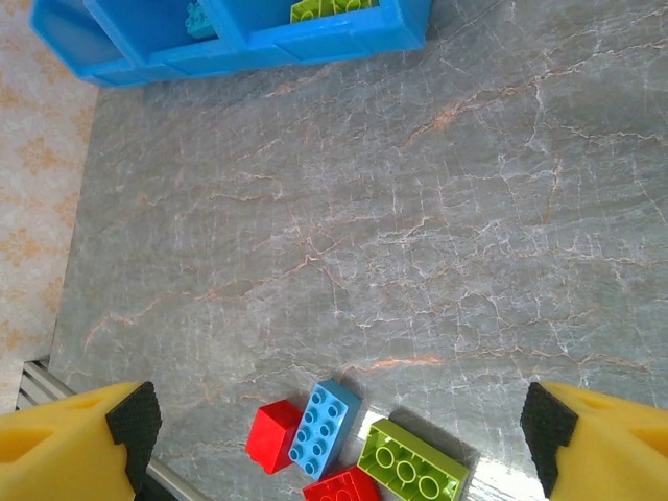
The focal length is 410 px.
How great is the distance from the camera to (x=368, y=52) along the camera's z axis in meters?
0.296

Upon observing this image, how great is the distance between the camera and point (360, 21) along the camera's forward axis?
267 mm

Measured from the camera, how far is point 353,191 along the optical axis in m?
0.325

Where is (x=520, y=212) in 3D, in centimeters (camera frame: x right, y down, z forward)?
(11.3, -2.2, 25.3)

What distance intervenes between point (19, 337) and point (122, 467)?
71.6 centimetres

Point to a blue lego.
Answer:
(325, 428)

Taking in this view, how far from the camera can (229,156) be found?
0.413 m

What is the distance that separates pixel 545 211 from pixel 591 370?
3.68 inches

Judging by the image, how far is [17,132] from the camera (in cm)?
59.1

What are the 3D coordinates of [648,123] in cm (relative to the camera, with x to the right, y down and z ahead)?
(16.9, -6.7, 22.1)

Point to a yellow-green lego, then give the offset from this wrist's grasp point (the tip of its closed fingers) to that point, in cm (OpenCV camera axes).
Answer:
[412, 471], offset (4.8, 10.9, 16.8)

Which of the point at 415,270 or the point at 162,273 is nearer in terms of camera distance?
the point at 415,270

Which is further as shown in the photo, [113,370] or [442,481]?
[113,370]

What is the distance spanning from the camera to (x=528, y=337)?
0.798 ft

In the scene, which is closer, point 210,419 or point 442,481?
point 442,481

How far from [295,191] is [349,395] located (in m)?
0.174

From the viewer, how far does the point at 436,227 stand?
0.283m

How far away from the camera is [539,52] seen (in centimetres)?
25.6

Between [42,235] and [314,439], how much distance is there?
582 mm
